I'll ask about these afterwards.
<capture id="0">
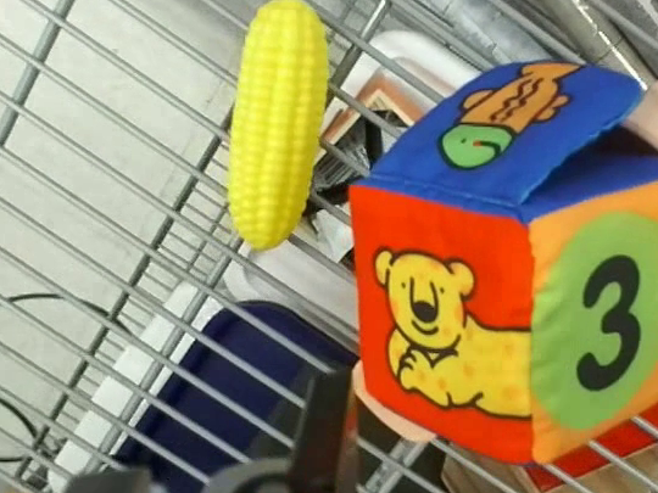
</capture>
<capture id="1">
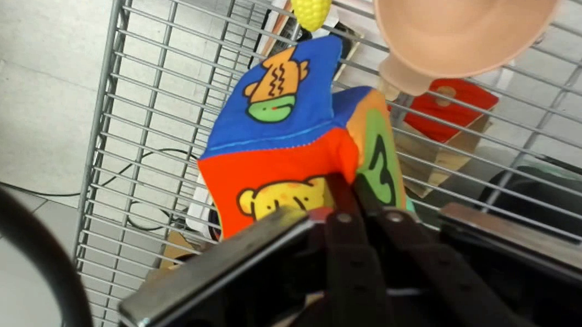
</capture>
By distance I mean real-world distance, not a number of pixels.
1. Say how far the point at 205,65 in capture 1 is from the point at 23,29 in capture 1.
about 19.3 in
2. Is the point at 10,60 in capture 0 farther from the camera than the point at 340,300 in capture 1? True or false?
true
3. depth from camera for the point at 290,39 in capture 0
about 12.8 in
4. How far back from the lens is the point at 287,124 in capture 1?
about 7.0 in
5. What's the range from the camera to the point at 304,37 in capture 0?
about 12.9 in
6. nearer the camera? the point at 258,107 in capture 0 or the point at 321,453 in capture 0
the point at 321,453 in capture 0
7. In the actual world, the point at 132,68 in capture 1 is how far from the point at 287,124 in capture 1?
about 39.7 in
